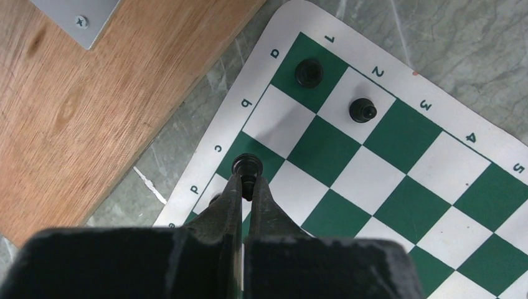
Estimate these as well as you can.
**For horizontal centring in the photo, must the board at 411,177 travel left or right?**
Left.

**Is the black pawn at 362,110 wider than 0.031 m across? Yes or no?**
No.

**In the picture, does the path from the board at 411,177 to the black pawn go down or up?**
Up.

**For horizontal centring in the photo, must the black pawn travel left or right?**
Left.

